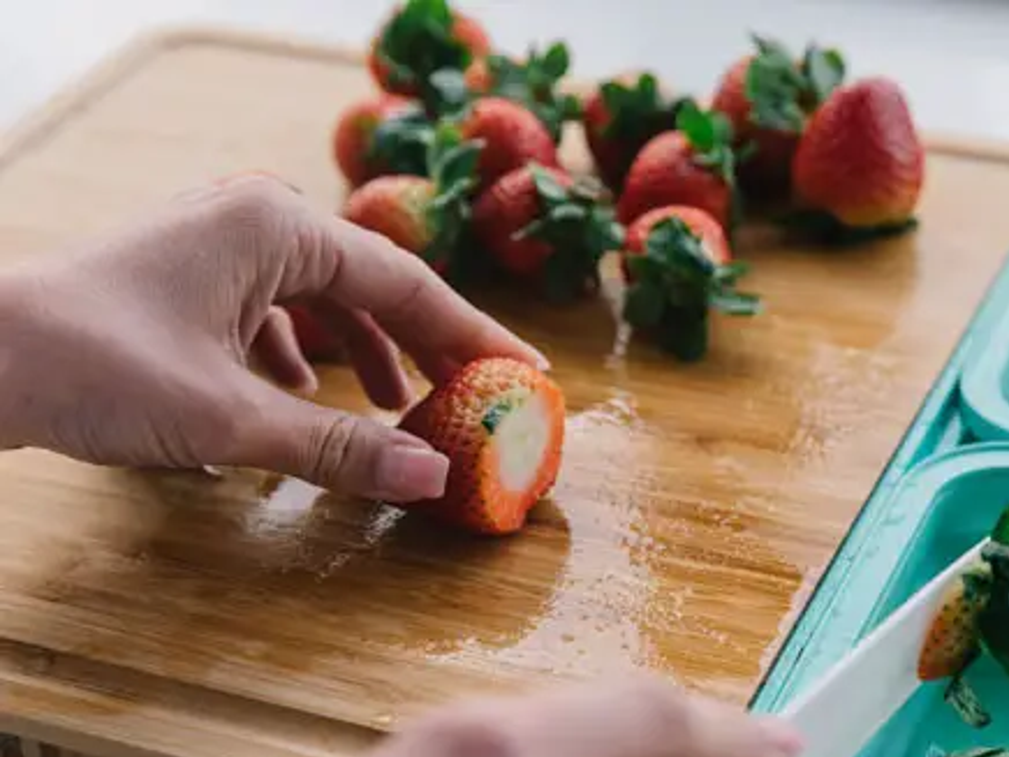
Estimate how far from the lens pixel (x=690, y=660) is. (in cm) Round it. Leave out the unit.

80

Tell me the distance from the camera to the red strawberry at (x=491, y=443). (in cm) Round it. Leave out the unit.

83

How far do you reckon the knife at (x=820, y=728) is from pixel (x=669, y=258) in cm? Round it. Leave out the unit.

23

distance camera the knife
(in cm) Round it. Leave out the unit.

72

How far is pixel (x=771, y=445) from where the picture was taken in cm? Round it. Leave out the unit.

88

